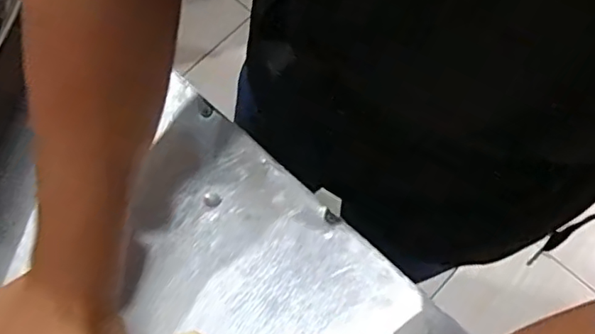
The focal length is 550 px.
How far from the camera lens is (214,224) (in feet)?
1.256

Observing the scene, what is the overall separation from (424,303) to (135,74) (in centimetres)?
23.4

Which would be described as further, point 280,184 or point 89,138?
point 280,184

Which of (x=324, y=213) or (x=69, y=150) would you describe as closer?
(x=69, y=150)

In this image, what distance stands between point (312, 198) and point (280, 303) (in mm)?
77

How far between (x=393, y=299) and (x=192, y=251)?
0.462ft

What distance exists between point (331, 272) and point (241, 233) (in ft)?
0.221

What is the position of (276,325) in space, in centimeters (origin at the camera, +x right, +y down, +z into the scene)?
(-1.4, 10.6, 36.2)

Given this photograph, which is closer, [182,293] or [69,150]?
[69,150]

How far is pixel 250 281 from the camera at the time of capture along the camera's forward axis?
370mm

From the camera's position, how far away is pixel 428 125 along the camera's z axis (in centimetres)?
42.5

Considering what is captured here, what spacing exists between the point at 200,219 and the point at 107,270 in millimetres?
85

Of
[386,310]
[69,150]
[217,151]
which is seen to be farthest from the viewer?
[217,151]

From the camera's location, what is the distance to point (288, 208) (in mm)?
386

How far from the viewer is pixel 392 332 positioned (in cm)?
36.1

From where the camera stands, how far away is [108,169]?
1.025 feet

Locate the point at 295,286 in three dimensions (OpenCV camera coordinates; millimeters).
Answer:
(-2, 82, 371)

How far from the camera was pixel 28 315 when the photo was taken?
0.303 meters

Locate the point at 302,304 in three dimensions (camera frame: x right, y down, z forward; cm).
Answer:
(0.3, 9.3, 36.7)

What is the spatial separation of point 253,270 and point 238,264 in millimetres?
11

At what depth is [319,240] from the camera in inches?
15.00

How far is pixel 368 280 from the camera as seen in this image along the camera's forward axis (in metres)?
0.374

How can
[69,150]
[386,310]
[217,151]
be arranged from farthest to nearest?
[217,151]
[386,310]
[69,150]
